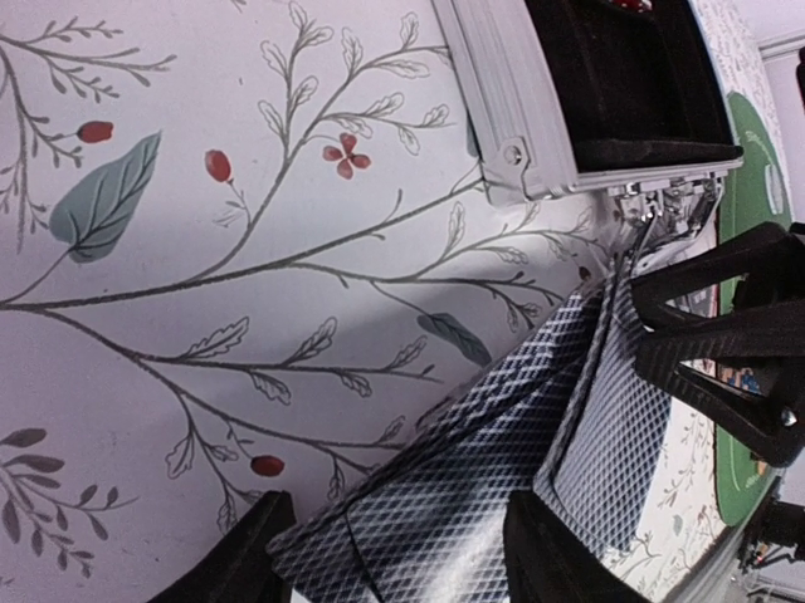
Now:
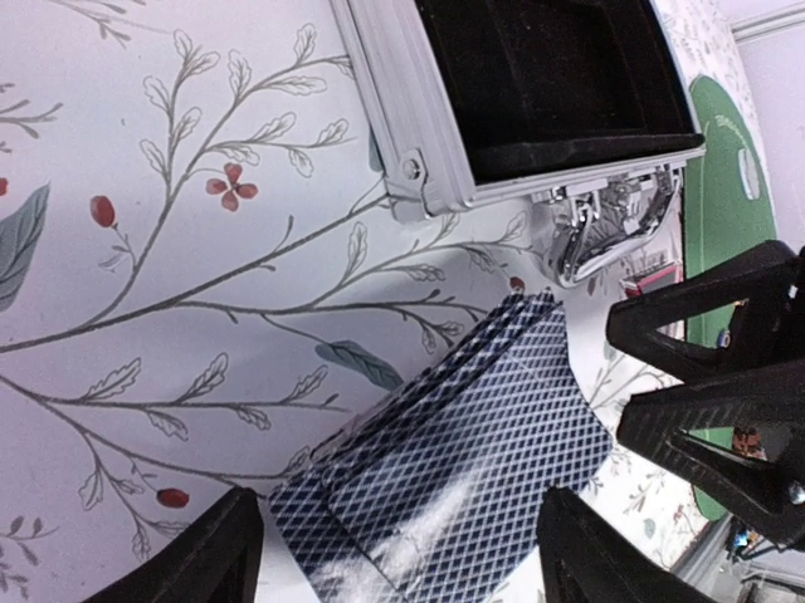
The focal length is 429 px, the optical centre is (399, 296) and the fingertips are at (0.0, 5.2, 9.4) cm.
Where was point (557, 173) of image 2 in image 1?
[634, 171]
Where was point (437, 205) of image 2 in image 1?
[537, 189]
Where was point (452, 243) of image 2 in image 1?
[534, 229]
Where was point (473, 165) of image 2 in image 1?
[576, 154]
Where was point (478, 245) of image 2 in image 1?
[554, 234]
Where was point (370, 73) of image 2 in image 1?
[472, 64]
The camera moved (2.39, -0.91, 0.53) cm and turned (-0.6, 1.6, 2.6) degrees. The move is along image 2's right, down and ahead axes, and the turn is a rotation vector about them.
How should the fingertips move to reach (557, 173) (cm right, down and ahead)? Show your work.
In image 1: (634, 171)
Lens distortion: too large to triangulate
Depth ≈ 11.5 cm
Right of the camera ≈ 4.6 cm
Down from the camera ≈ -3.5 cm
Offset = (right, down, depth) - fingertips = (4.6, -3.5, 11.5) - (0.0, 5.2, 9.4) = (4.6, -8.7, 2.1) cm
Between the fingers? no
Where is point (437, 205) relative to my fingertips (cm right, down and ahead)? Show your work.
In image 1: (537, 189)
Lens distortion: too large to triangulate
Depth ≈ 10.7 cm
Right of the camera = (x - centre x) × depth / focal length = (437 - 399) × 10.7 / 429 = 0.9 cm
Down from the camera = (y - centre y) × depth / focal length = (205 - 296) × 10.7 / 429 = -2.3 cm
Offset = (right, down, depth) - fingertips = (0.9, -2.3, 10.7) - (0.0, 5.2, 9.4) = (0.9, -7.5, 1.3) cm
Between the fingers? no
